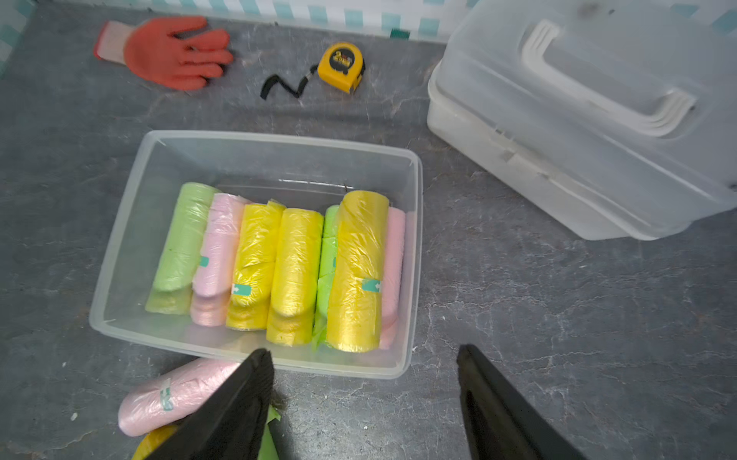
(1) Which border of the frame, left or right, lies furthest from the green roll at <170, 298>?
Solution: Right.
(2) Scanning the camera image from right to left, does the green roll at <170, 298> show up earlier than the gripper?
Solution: No.
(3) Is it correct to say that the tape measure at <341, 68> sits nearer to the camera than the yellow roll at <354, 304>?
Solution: No.
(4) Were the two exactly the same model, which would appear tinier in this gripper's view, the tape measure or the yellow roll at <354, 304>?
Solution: The tape measure.
